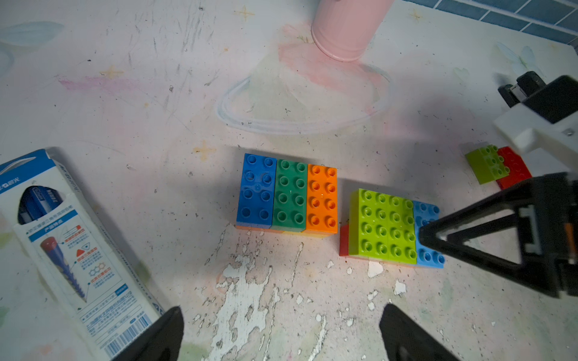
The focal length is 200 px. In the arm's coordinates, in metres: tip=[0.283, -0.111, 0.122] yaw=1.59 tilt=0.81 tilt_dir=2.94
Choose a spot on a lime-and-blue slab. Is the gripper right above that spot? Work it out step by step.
Lime-and-blue slab: pixel (384, 229)
Where the gripper would land: (255, 284)
Gap right in the image ≈ 0.121 m
Gap up in the image ≈ 0.050 m
Image right, in the arm's axes = (cos(yaw), sin(yaw)) = (cos(1.59), sin(1.59)) = (-0.019, 1.000)
Image up, in the arm's axes = (-sin(yaw), cos(yaw)) = (-1.000, -0.019)
Move = gap right × image right + gap up × image up = 0.121 × (-0.019, 1.000) + 0.050 × (-1.000, -0.019) = (-0.052, 0.120) m
Goal = tip + move = (0.283, -0.111) + (-0.052, 0.120) = (0.231, 0.009) m
Distance to move = √((-0.052)² + 0.120²) = 0.131 m
Lined up (within 0.02 m)? 0.131 ≥ 0.02, so no
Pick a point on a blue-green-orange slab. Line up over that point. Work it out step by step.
Blue-green-orange slab: pixel (288, 194)
Where the gripper would land: (255, 284)
Gap right in the image ≈ 0.023 m
Gap up in the image ≈ 0.078 m
Image right, in the arm's axes = (cos(yaw), sin(yaw)) = (cos(1.59), sin(1.59)) = (-0.019, 1.000)
Image up, in the arm's axes = (-sin(yaw), cos(yaw)) = (-1.000, -0.019)
Move = gap right × image right + gap up × image up = 0.023 × (-0.019, 1.000) + 0.078 × (-1.000, -0.019) = (-0.078, 0.022) m
Goal = tip + move = (0.283, -0.111) + (-0.078, 0.022) = (0.205, -0.089) m
Distance to move = √((-0.078)² + 0.022²) = 0.081 m
Lined up before moving (within 0.02 m)? 0.081 ≥ 0.02, so no
